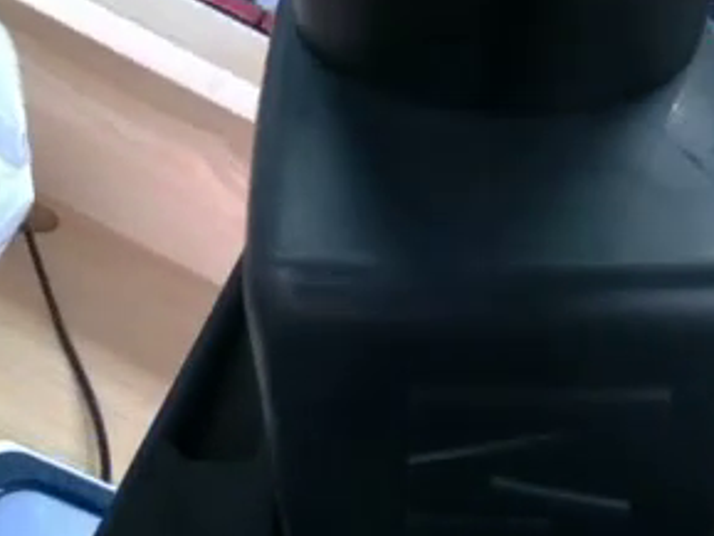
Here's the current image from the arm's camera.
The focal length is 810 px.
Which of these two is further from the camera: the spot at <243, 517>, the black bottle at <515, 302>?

spot at <243, 517>

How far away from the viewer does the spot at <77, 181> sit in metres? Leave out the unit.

0.581

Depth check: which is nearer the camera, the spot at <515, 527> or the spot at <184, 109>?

spot at <515, 527>

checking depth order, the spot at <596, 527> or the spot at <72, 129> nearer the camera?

spot at <596, 527>

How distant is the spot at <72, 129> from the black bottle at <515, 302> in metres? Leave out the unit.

0.571

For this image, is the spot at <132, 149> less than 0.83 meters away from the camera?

yes

